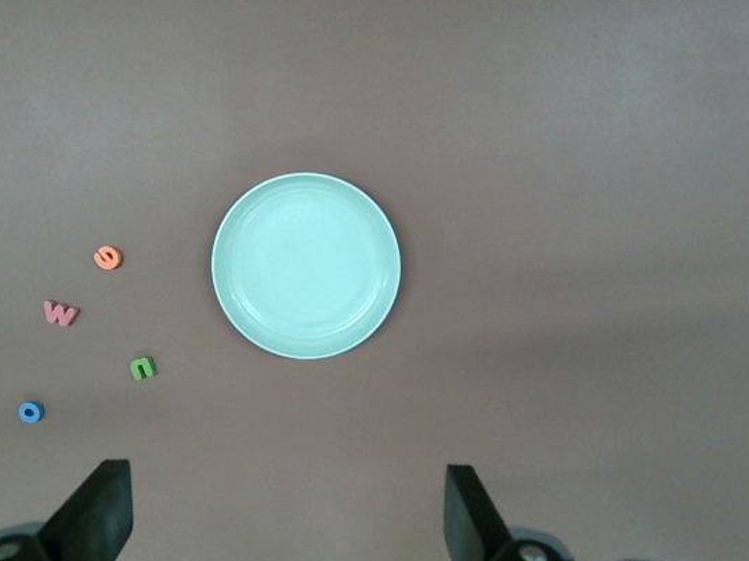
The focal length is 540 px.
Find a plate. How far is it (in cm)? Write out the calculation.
Position in the image: (304, 257)
Opposite edges: (212, 265), (400, 265)
Size in the image = 400 - 212 = 188 px
Actual size ≈ 19.8 cm
Distance from the camera = focal length * actual size / size in the image = 540 * 19.8 / 188 = 56.9 cm
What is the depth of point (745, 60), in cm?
53.4
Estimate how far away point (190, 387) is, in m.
0.620
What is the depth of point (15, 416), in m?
0.633
